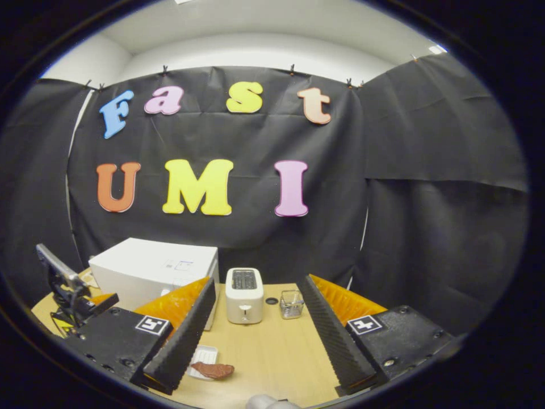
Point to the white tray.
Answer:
(203,357)

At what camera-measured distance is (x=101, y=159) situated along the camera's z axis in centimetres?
69.1

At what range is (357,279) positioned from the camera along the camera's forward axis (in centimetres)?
92.0

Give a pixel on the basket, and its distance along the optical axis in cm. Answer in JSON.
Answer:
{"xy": [292, 303], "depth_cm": 55.6}

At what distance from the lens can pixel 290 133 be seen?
88.1 centimetres

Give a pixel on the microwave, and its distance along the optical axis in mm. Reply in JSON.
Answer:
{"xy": [154, 272], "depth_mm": 399}

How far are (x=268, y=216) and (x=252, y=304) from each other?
498 mm

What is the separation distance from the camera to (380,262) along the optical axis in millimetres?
780

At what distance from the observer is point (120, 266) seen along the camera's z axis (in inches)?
14.82

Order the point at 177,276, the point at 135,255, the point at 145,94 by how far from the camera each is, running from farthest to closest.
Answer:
the point at 145,94, the point at 135,255, the point at 177,276

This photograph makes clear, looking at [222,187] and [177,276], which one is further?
[222,187]

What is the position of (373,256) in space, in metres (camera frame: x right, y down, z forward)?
(0.549, 0.306, 0.833)

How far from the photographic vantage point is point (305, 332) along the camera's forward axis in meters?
0.464

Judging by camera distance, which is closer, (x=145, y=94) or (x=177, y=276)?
(x=177, y=276)

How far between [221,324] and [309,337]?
0.986 feet

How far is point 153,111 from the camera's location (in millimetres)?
732

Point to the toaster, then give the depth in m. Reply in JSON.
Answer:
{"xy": [244, 296], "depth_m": 0.475}

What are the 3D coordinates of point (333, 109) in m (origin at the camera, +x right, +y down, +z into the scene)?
(0.370, -0.625, 0.890)

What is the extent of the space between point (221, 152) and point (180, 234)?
0.517 m

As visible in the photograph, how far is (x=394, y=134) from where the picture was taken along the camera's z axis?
0.682 metres

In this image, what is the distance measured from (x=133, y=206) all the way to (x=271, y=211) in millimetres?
742
